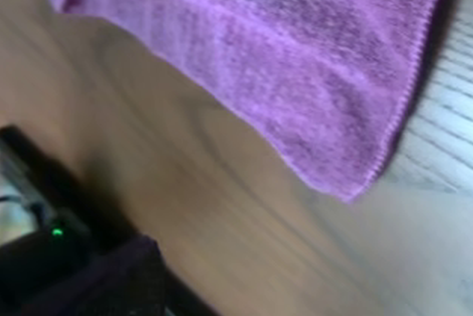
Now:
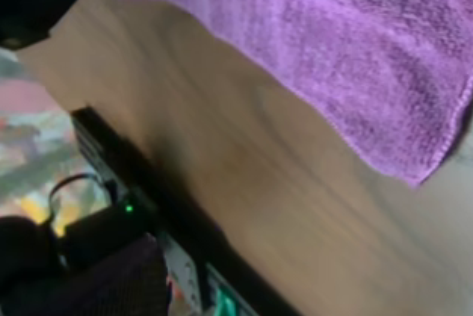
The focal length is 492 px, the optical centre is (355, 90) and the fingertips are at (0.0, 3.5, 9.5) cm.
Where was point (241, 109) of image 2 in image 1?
[180, 128]
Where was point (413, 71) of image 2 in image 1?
[347, 97]
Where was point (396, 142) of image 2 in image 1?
[331, 162]
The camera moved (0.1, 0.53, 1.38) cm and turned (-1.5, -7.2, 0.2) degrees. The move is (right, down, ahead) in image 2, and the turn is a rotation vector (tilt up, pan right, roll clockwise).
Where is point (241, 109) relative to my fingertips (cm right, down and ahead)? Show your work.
In image 1: (180, 128)
Lens distortion: small
With the camera's turn undone = (180, 128) rotated by (1.5, 7.2, -0.2) degrees = (247, 114)
Disparity in x = 247 - 241 = 6 px, too small to triangulate
Depth: about 31.5 cm
Right of the camera = (x - centre x) * depth / focal length = (241 - 355) * 31.5 / 492 = -7.3 cm
Down from the camera = (y - centre y) * depth / focal length = (109 - 90) * 31.5 / 492 = 1.2 cm
Offset = (right, down, depth) - fingertips = (-7.3, 1.2, 31.5) - (0.0, 3.5, 9.5) = (-7.3, -2.3, 22.0) cm
Between the fingers? no
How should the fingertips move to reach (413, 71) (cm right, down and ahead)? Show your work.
In image 1: (347, 97)
Lens distortion: small
With the camera's turn undone = (347, 97) rotated by (1.5, 7.2, -0.2) degrees = (409, 84)
Disparity in y = 84 - 71 = 13 px
Pixels from centre = 84 - 90 = -6 px
Depth = (focal length * move down - pixels from centre * move ahead) / disparity = (492 * 0.53 - (-6) * 1.38) / 13 = (260.76 - (-8.28)) / 13 = 269.04 / 13 = 20.7 cm
Right of the camera = (x - centre x) * depth / focal length = (413 - 355) * 20.7 / 492 = 2.4 cm
Down from the camera = (y - centre y) * depth / focal length = (71 - 90) * 20.7 / 492 = -0.8 cm
Offset = (right, down, depth) - fingertips = (2.4, -0.8, 20.7) - (0.0, 3.5, 9.5) = (2.4, -4.3, 11.2) cm
Between the fingers? no
